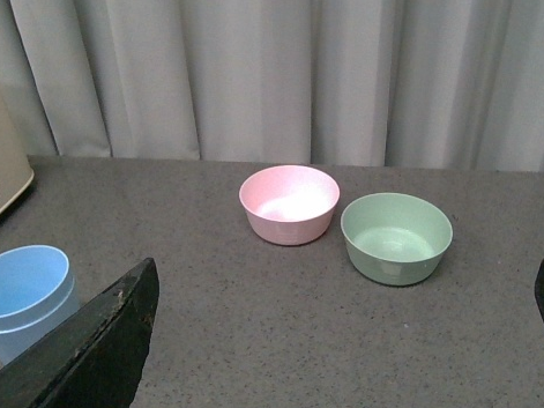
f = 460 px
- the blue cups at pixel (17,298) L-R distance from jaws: left 25 cm
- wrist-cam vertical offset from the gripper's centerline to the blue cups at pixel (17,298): down 22 cm
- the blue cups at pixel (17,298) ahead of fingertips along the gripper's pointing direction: 20 cm
